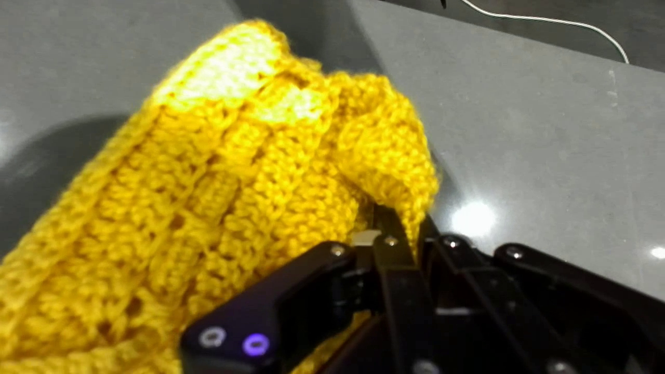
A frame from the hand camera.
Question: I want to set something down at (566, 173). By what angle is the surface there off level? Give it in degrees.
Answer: 0

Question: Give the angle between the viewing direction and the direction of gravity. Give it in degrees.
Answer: 19

